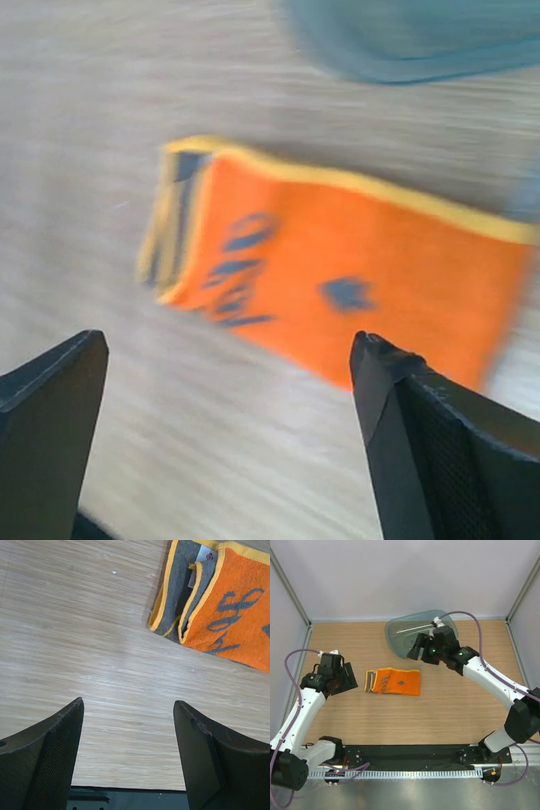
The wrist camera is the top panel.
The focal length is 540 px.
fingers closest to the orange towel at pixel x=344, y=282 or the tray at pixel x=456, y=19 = the orange towel
